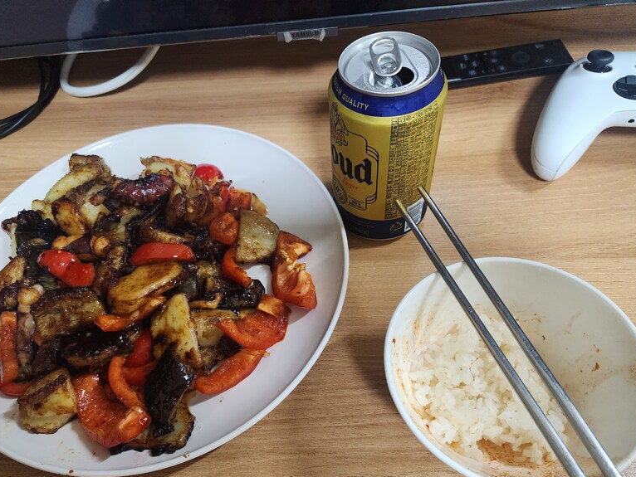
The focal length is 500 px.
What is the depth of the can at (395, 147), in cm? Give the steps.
Endpoints: (387, 31), (387, 239)
Actual size ~ 13.1 cm
Apparent size = 239 - 31 = 208 px
Depth = focal length * actual size / apparent size = 500 * 13.1 / 208 = 31.5 cm
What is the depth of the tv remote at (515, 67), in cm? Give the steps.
Endpoints: (444, 72), (570, 54)
Actual size ~ 11.0 cm
Apparent size = sqrt((570 - 444)**2 + (72 - 54)**2) = 127 px
Depth = focal length * actual size / apparent size = 500 * 11.0 / 127 = 43.3 cm
